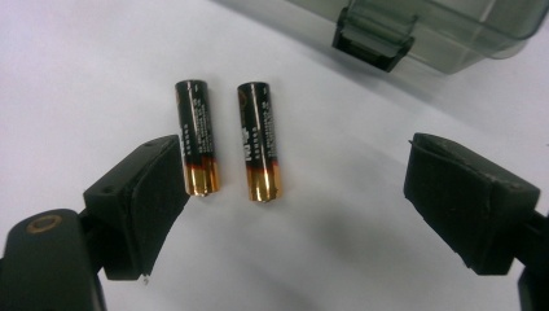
The real-world width of the battery at x=254, y=93 is close to 1.3cm.
